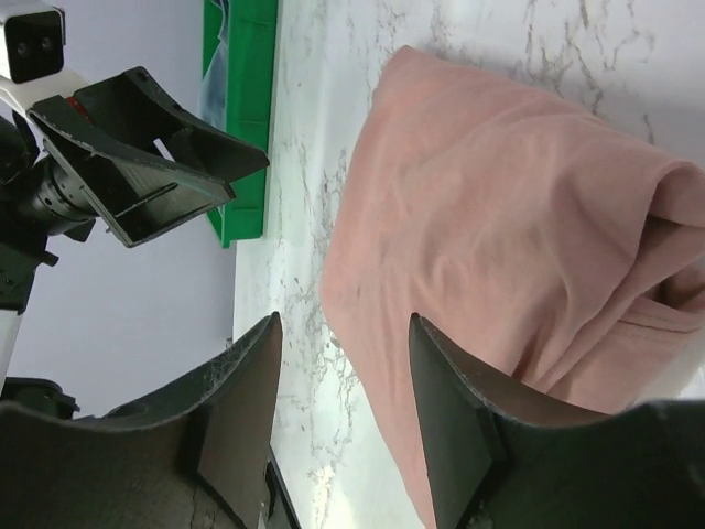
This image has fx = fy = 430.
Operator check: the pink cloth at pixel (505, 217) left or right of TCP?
right
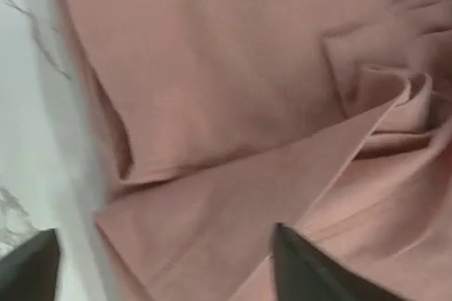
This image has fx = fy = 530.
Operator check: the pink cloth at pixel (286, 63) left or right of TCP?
right
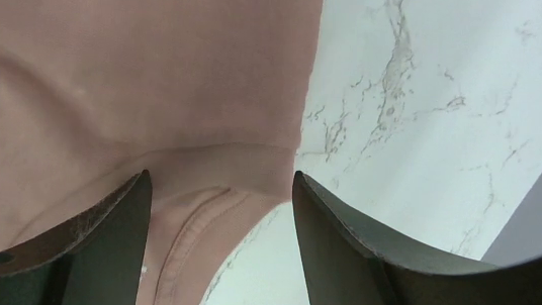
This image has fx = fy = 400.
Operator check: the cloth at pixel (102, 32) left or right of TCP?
left
